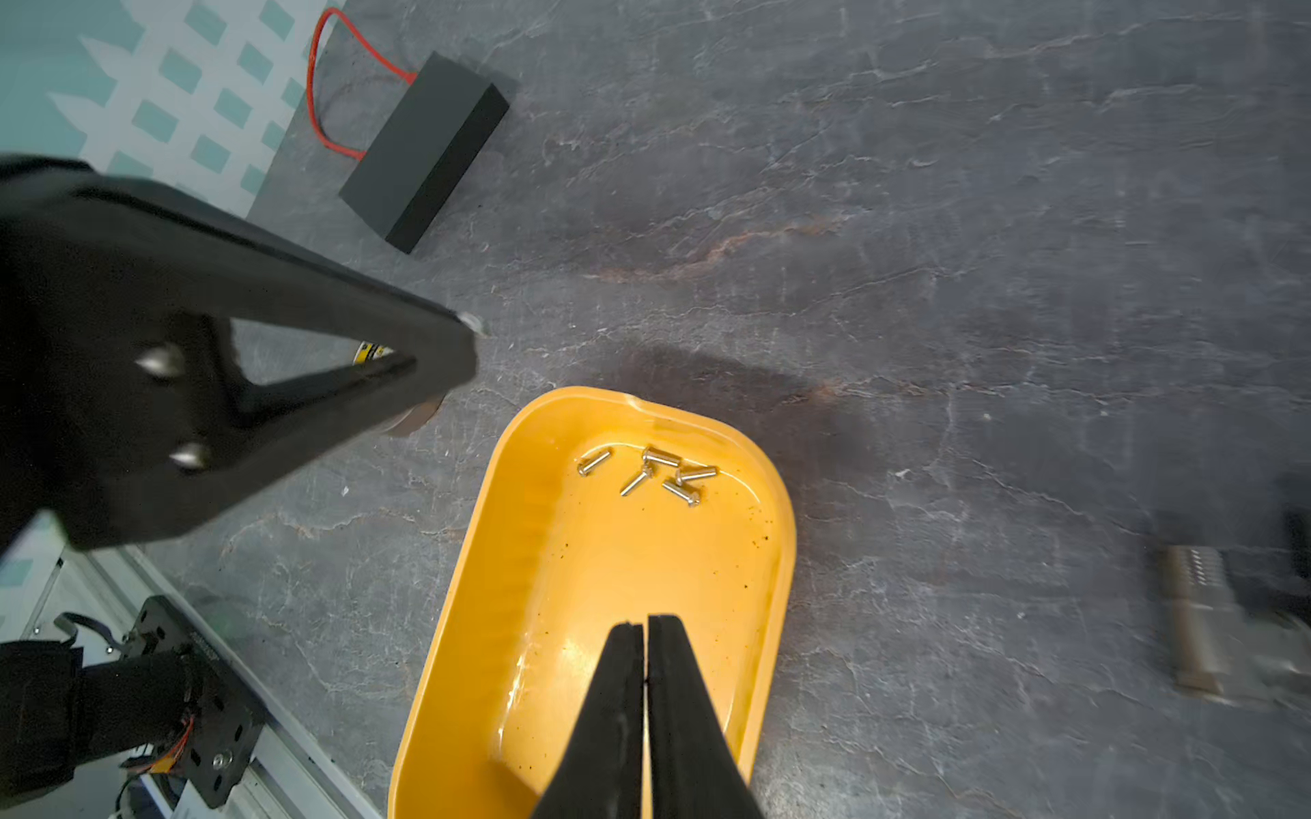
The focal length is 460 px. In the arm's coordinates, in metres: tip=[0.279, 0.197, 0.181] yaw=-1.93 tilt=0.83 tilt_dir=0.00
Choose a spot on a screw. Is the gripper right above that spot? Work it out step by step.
Screw: pixel (685, 493)
Spot straight below the gripper: (759, 594)
Error right in the image ≈ -0.038 m
Error up in the image ≈ 0.051 m
Image right, in the arm's axes = (cos(yaw), sin(yaw)) = (cos(-1.93), sin(-1.93)) = (-0.352, -0.936)
Image up, in the arm's axes = (-sin(yaw), cos(yaw)) = (0.936, -0.352)
Move = error right × image right + error up × image up = -0.038 × (-0.352, -0.936) + 0.051 × (0.936, -0.352) = (0.061, 0.018) m
Target = tip + move = (0.279, 0.197) + (0.061, 0.018) = (0.340, 0.215) m
Distance to move = √(0.061² + 0.018²) = 0.064 m
Lined up (within 0.02 m)? 0.064 ≥ 0.02, so no
